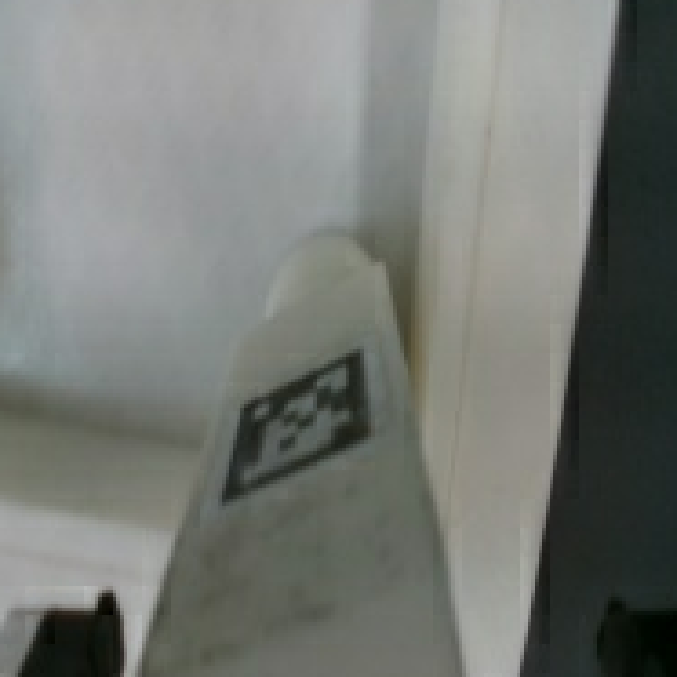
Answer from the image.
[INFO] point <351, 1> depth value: 0.13 metres
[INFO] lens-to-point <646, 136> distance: 0.14 metres
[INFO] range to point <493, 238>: 0.11 metres
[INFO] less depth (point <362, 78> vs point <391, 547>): Point <391, 547>
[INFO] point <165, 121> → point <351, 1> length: 0.04 metres
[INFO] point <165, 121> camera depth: 0.13 metres
